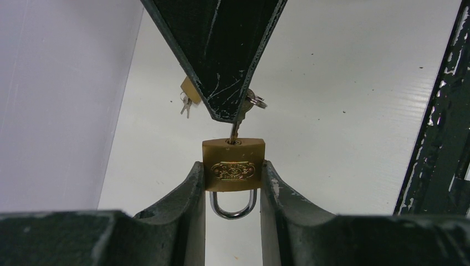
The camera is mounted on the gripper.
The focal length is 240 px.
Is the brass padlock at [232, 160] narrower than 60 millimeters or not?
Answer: Yes.
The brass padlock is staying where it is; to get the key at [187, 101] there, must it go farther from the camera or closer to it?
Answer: Closer.
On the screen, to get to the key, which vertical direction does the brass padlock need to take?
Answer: Up.
